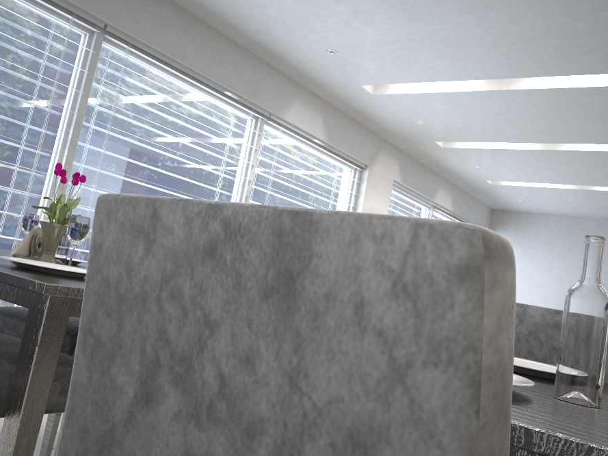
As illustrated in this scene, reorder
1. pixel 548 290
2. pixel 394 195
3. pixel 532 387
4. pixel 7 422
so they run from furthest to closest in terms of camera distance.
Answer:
pixel 548 290, pixel 394 195, pixel 7 422, pixel 532 387

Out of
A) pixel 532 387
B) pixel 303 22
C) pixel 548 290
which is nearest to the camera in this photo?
pixel 532 387

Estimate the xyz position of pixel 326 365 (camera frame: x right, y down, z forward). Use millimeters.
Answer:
(13, 80, 360)

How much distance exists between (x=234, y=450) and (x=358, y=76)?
4890 mm

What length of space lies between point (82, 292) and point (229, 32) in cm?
390

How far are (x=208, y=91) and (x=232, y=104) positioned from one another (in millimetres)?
308

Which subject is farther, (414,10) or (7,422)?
(414,10)

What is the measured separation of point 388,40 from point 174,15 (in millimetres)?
1541

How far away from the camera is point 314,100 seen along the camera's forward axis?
18.8ft

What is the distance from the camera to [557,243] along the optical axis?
376 inches

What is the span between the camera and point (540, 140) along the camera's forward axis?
5920mm

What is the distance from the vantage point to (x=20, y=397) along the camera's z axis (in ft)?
3.41

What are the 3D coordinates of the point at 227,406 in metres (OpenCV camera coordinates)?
(-0.05, 0.12, 0.41)

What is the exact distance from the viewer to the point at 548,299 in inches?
374

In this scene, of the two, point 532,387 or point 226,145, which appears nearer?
point 532,387

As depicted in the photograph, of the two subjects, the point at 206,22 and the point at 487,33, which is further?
the point at 206,22

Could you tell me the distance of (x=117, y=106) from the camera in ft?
13.6

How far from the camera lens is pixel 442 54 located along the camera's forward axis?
14.1 feet

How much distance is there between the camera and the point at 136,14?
3.98m

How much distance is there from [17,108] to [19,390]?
2975mm

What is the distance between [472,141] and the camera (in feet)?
20.9

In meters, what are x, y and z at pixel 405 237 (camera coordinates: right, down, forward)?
(0.05, 0.01, 0.33)

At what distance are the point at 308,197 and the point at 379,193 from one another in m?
1.18
